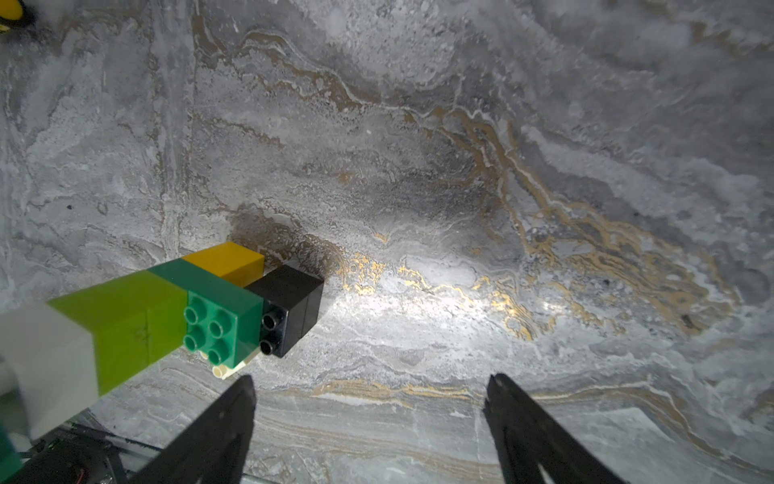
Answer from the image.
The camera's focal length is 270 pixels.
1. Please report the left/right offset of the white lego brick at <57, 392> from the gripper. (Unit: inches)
4.4 inches left
